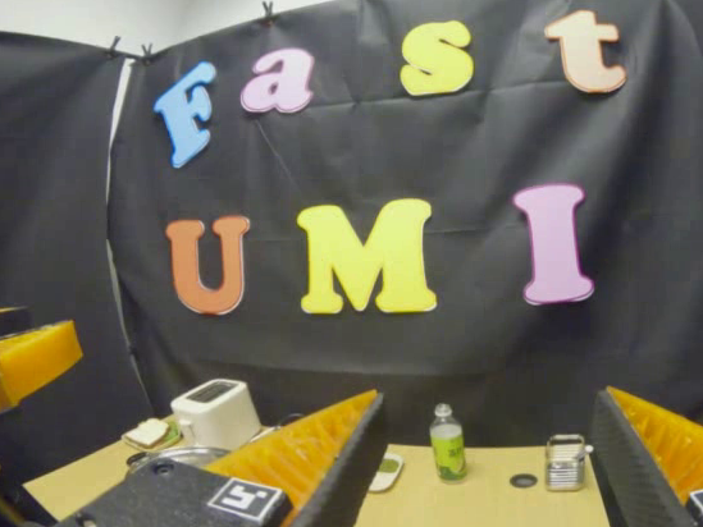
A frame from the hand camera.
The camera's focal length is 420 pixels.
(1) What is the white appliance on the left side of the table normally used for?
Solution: Toasting bread
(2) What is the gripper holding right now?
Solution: Nothing
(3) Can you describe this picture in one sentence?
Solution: Orange and black gripper fingers face a light wooden table with a few household items on it, in front of a black cloth backdrop decorated with colourful letters.
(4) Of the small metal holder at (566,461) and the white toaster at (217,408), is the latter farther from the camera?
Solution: yes
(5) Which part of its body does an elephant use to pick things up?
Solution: An elephant picks things up with its trunk.
